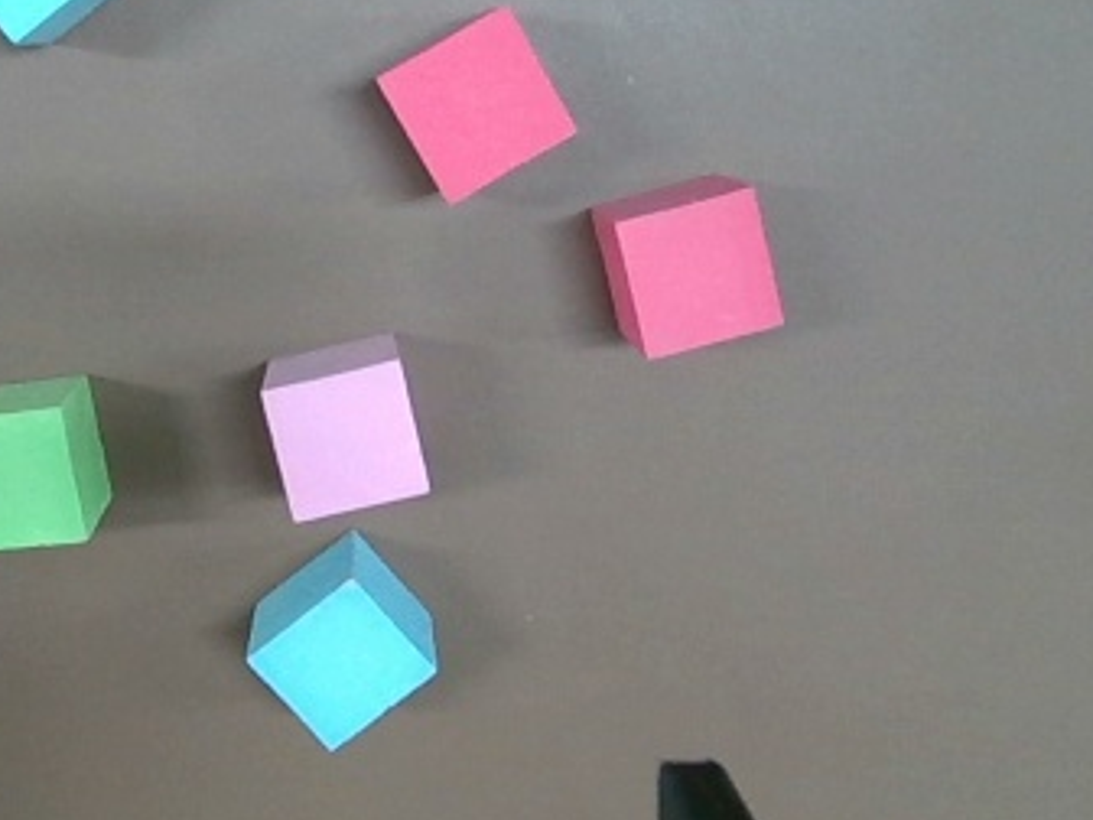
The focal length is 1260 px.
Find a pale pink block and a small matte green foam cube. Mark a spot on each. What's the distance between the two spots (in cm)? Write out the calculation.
Pale pink block: at (343, 424), depth ≈ 52.5 cm
Small matte green foam cube: at (17, 450), depth ≈ 52.6 cm
Offset across the image ≈ 13.6 cm
Depth offset = 52.6 − 52.5 = 0.1 cm
Total distance = √(offset across the image² + depth offset²) = √(13.6² + 0.1²) = 13.6 cm
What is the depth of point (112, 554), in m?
0.600
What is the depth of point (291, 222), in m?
0.571
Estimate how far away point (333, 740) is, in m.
0.559
